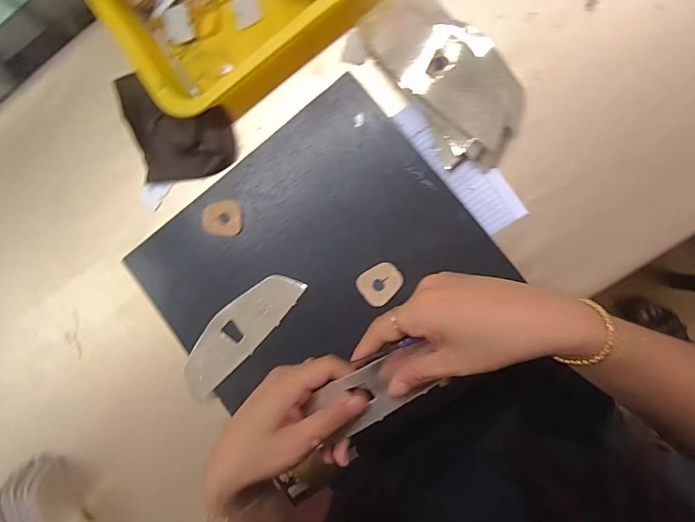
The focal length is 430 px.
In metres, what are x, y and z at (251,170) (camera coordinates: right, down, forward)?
(-0.095, -0.089, 0.426)

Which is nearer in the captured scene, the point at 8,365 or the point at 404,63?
the point at 404,63

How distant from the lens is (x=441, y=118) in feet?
1.297

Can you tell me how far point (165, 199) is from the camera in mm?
461

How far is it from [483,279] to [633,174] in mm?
229

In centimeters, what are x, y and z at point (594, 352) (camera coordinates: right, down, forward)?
(15.1, 5.6, 26.4)

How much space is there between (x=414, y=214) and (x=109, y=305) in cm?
34.1

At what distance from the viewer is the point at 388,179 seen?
0.403 metres

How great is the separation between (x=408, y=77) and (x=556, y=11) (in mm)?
149

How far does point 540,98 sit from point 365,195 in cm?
19.0

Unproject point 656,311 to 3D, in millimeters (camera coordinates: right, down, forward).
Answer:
(713, 117, 996)

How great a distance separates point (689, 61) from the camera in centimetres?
38.6

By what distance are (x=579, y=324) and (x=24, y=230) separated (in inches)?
24.40

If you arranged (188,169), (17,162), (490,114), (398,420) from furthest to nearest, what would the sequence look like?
(17,162) > (188,169) > (398,420) > (490,114)

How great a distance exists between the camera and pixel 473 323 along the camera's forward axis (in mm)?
269

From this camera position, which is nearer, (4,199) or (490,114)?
(490,114)

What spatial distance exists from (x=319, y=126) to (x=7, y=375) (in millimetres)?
440

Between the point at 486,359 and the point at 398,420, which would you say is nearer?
the point at 486,359

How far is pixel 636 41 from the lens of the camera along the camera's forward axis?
15.42 inches

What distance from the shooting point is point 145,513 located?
0.471 meters

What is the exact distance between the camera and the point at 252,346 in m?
0.425

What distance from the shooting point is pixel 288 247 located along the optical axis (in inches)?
16.51

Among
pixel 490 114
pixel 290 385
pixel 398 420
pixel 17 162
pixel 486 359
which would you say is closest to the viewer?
pixel 486 359
